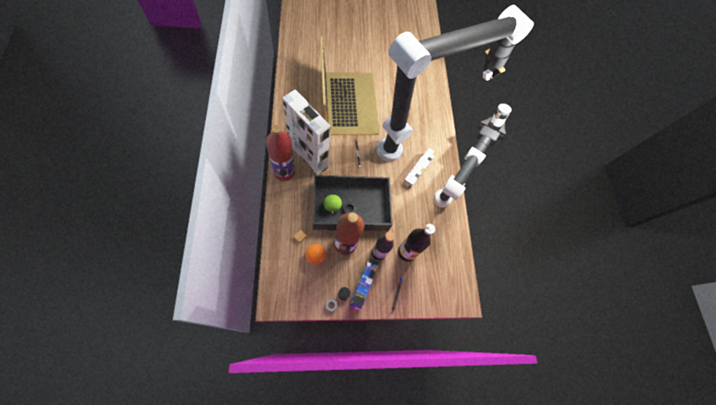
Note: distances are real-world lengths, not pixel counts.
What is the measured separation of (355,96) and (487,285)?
1379 millimetres

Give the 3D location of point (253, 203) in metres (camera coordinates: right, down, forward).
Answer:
(-0.578, 0.007, 1.952)

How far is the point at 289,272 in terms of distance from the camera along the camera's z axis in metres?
1.296

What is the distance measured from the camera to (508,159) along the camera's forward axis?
2.505m

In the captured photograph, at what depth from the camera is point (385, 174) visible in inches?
58.69

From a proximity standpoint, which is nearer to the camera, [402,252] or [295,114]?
[295,114]

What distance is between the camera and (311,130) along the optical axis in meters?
1.191

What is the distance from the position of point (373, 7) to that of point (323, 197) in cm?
112.2

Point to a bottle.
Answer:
[415,243]

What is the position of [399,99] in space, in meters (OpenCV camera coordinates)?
(0.134, -0.331, 1.128)

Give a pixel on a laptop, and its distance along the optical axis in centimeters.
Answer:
[349,102], 159.3 centimeters

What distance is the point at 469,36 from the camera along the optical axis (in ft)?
3.446

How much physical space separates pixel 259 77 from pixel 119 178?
1059 mm

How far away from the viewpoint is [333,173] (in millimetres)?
1466

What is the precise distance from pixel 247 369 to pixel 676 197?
246.5 cm

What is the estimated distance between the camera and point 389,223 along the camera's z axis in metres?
1.360

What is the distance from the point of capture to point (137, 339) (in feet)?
6.011

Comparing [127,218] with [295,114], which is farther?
[127,218]
